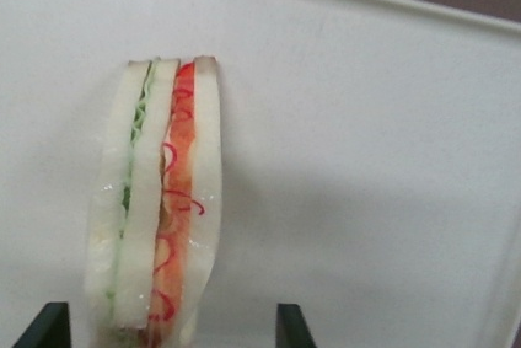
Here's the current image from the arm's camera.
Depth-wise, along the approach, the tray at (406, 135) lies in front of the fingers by 10.1 centimeters.
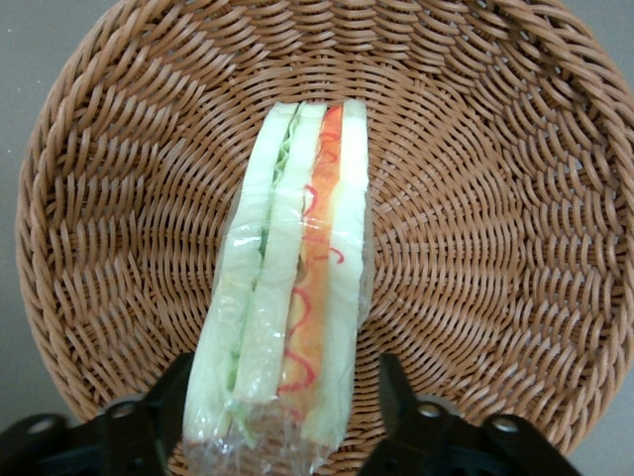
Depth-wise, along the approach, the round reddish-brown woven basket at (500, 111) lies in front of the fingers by 5.1 centimeters.
